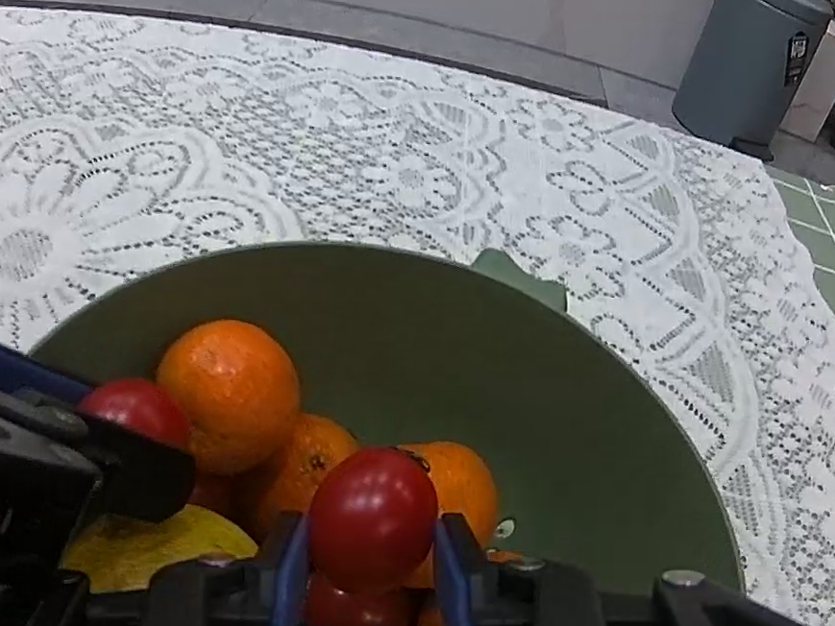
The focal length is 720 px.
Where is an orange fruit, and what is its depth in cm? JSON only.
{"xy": [227, 373], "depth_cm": 19.3}
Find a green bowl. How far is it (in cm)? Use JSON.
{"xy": [408, 348], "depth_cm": 23.3}
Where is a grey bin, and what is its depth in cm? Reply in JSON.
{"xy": [766, 27], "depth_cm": 119.3}
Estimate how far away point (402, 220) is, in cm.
36.6
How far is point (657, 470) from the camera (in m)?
0.195
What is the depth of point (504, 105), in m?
0.474
